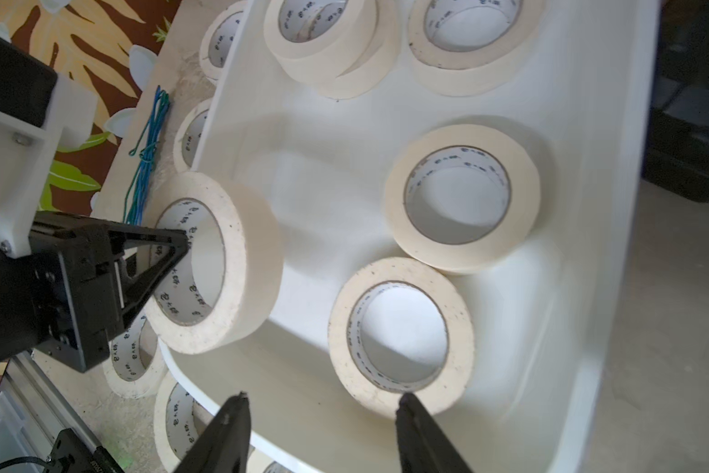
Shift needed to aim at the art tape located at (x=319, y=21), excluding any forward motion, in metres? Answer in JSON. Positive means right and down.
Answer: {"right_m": 0.00, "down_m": -0.14}
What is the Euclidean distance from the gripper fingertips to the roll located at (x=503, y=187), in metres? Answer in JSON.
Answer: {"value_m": 0.24}
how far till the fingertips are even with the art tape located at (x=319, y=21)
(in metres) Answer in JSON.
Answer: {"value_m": 0.36}
